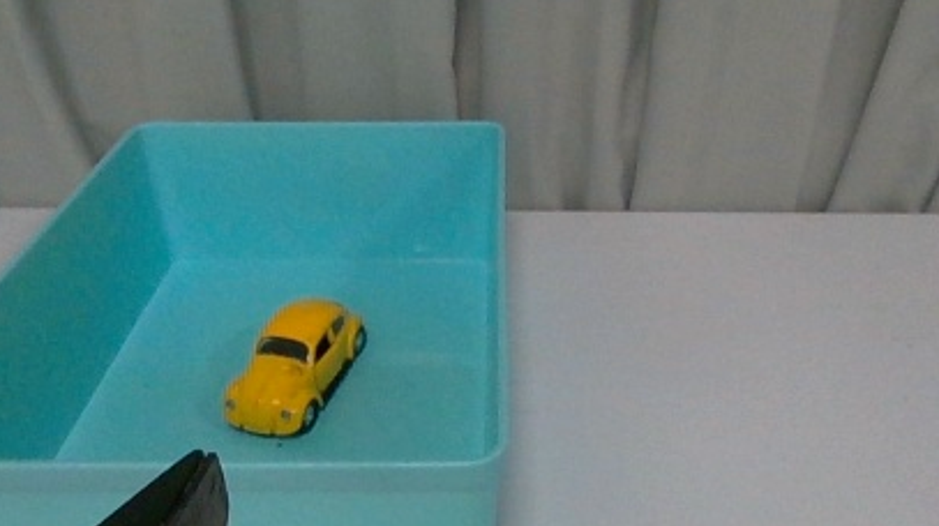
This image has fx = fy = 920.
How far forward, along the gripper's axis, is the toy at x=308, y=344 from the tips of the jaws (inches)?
12.1
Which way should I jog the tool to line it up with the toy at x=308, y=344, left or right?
left
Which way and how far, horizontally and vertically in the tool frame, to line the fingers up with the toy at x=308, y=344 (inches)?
left 4.2, down 7.8
